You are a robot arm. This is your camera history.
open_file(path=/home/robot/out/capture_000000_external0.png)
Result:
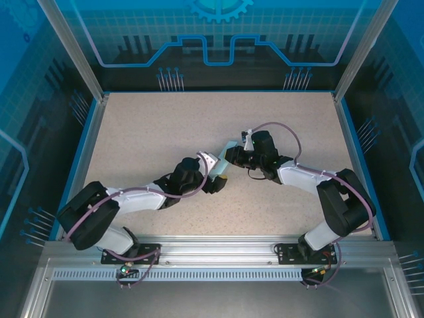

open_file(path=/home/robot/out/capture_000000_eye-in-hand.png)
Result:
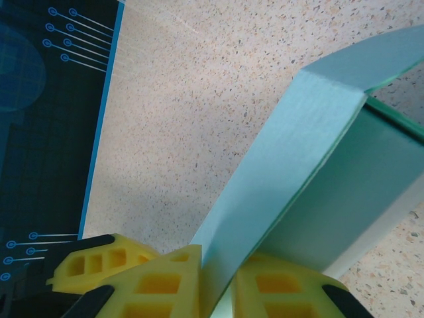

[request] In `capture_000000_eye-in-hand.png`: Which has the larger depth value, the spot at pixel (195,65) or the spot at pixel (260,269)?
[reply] spot at pixel (195,65)
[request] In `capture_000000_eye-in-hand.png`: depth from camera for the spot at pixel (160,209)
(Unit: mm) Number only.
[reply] 348
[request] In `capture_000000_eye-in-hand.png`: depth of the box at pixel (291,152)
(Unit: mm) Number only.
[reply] 70
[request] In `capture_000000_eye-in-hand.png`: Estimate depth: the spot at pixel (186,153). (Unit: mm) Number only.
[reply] 319
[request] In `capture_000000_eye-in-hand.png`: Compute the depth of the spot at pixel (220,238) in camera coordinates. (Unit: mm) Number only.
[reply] 87
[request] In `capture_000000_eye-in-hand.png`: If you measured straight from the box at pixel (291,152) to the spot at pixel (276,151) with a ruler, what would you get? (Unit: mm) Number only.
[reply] 7
